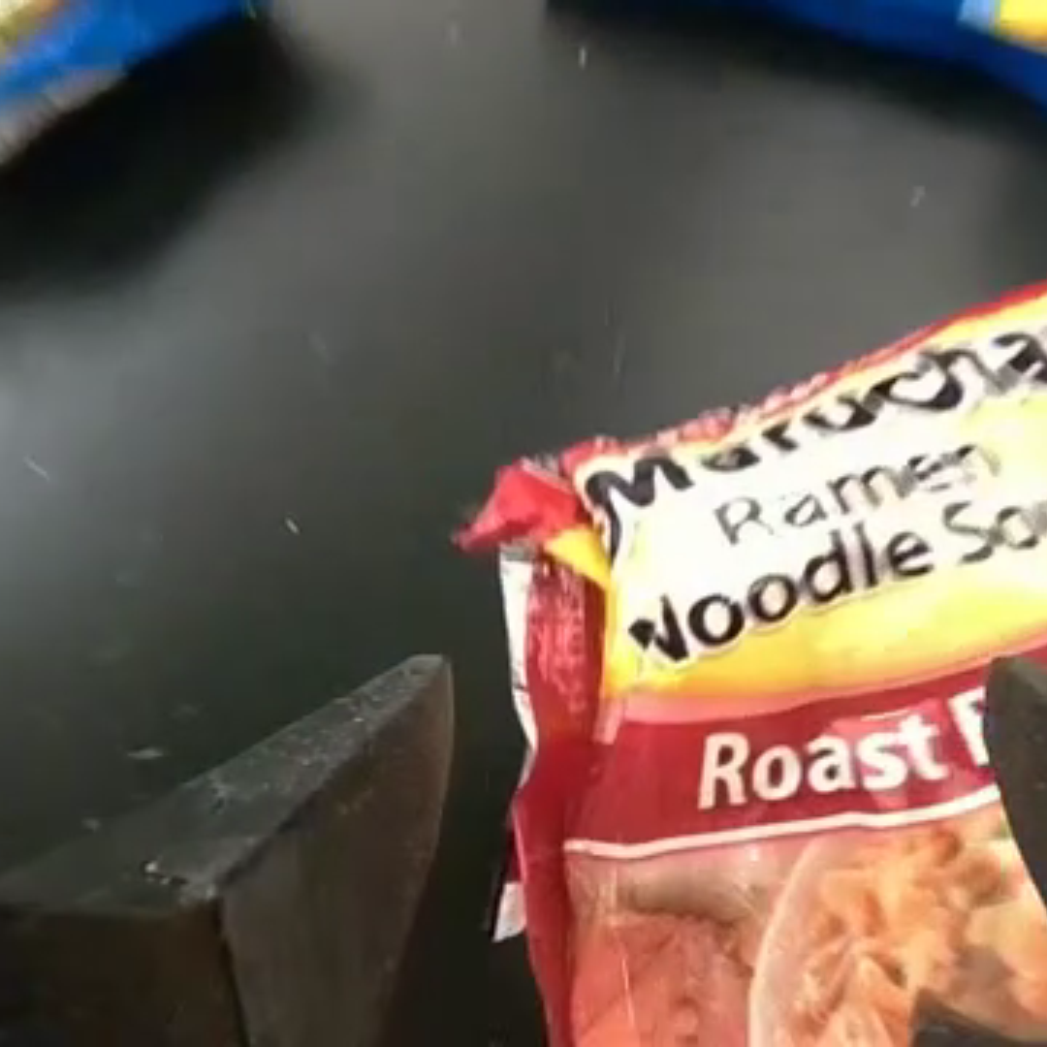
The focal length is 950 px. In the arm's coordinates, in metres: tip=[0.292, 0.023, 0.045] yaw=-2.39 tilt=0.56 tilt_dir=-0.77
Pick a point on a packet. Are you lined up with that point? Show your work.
Packet: at (780, 568)
Where the gripper would land: (718, 700)
Error right in the picture ≈ 0.009 m
Error up in the picture ≈ 0.017 m
Picture right, in the arm's axes = (cos(yaw), sin(yaw)) = (cos(-2.39), sin(-2.39)) = (-0.731, -0.683)
Picture up, in the arm's axes = (-sin(yaw), cos(yaw)) = (0.683, -0.731)
Move = error right · picture right + error up · picture up = 0.009 · (-0.731, -0.683) + 0.017 · (0.683, -0.731) = (0.005, -0.019) m
Goal = tip + move = (0.292, 0.023) + (0.005, -0.019) = (0.297, 0.004) m
Length of the move = √(0.005² + (-0.019)²) = 0.01965 m
Lined up (within 0.02 m)? 0.01965 < 0.02, so yes
